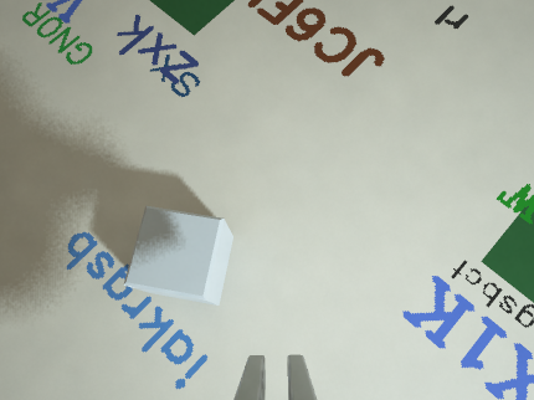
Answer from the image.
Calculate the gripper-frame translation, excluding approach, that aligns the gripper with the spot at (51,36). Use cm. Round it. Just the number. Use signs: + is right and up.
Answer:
-14, 7
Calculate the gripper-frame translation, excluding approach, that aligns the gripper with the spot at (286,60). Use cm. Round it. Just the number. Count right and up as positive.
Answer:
0, 6
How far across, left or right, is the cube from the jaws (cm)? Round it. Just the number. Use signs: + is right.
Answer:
-4
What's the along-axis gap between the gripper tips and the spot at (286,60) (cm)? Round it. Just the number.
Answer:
17
